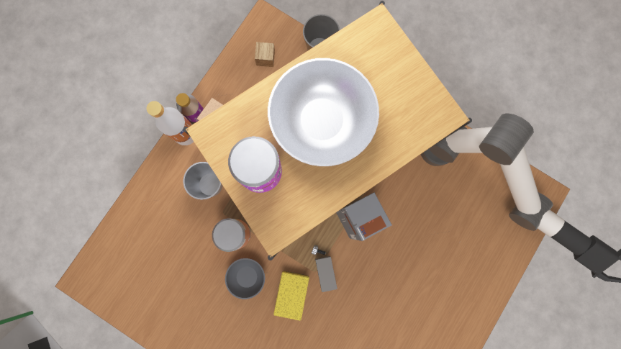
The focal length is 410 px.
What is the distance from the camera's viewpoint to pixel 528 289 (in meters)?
1.747

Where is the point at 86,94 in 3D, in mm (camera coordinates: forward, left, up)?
(1808, 979, 349)

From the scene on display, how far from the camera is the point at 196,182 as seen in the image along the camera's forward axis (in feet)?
3.366

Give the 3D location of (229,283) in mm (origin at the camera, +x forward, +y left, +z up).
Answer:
(996, 194, -261)

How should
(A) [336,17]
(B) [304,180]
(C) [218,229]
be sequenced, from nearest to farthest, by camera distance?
(B) [304,180] → (C) [218,229] → (A) [336,17]

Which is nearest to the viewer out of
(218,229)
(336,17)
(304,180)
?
(304,180)

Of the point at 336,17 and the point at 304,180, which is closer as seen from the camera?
the point at 304,180

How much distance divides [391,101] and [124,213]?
2.348ft

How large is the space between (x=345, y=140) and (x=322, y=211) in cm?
12.6

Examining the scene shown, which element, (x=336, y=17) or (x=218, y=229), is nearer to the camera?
(x=218, y=229)

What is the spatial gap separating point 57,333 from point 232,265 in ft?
3.821

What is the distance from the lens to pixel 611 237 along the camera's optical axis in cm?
178.4

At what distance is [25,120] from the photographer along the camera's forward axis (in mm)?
1786

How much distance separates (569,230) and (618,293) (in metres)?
1.118

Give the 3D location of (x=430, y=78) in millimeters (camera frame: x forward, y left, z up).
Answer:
(735, -213, 171)

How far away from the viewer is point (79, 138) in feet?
5.846

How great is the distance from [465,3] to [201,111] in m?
1.464

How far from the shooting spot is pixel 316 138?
712 millimetres

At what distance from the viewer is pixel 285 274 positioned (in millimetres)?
991

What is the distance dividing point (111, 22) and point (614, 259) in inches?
79.63

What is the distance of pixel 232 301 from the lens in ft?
3.317

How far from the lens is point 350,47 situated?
0.739 meters
